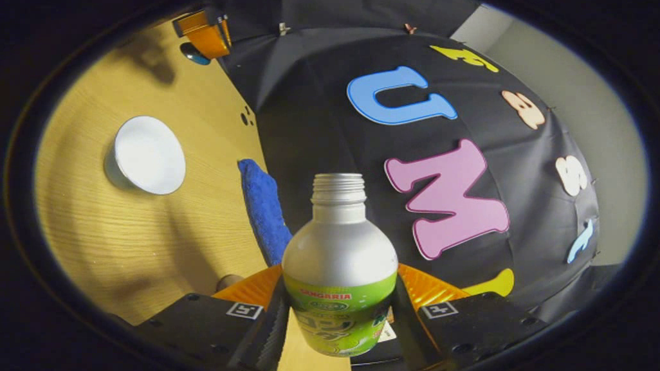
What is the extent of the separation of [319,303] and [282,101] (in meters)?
0.660

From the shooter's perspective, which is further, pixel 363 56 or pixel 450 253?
pixel 363 56

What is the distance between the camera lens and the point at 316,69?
0.555 m

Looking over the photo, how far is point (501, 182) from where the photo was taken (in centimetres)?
44.7

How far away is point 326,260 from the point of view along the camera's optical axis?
93 millimetres

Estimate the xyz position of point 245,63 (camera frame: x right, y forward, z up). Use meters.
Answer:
(-0.289, 0.529, 0.461)

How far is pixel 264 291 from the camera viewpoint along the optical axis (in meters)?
0.101

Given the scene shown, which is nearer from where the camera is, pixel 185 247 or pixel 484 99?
pixel 185 247

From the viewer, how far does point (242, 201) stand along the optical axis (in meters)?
0.347

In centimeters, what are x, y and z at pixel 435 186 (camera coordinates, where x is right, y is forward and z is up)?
(27.4, 48.0, -0.1)

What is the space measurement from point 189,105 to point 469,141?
0.680 metres

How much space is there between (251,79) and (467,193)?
2.537 ft

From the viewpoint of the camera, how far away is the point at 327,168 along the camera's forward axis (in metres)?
0.565

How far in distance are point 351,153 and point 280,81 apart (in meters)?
0.371

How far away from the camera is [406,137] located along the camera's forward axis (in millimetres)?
519

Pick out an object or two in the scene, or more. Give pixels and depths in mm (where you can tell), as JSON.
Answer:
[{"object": "teacup", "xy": [150, 154]}, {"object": "bottle", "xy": [339, 254], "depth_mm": 94}]

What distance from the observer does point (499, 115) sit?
481mm

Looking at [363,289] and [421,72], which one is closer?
[363,289]
